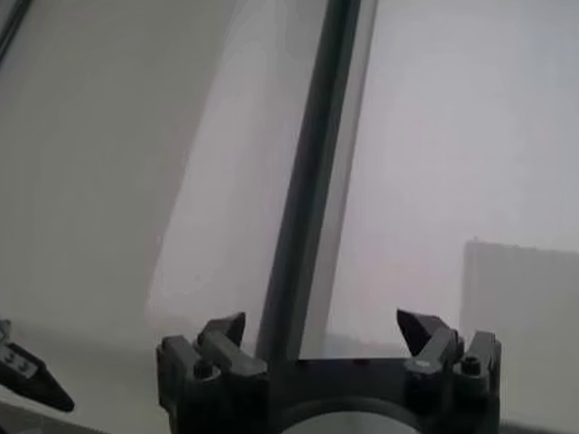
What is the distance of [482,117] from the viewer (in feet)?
2.264

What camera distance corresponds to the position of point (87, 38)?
0.914 meters

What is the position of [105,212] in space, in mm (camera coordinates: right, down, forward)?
(-357, -8, 809)

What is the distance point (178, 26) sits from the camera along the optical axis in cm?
87.1

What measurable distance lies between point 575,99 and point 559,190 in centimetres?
16.4

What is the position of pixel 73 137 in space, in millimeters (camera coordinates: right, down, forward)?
(-447, -165, 865)

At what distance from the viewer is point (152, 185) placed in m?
0.804

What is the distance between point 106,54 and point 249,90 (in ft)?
1.126

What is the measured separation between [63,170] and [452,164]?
2.474ft

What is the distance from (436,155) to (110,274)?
63.3 centimetres

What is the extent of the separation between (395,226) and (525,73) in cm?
35.2

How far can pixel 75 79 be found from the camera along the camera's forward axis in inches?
35.25

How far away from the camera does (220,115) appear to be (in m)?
0.807

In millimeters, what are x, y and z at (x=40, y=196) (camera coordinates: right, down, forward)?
(-504, -41, 844)

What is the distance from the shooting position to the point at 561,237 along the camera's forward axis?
2.038ft

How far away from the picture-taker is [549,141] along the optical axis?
658 millimetres

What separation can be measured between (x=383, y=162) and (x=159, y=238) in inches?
17.05

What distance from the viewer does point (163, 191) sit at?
79.6 cm
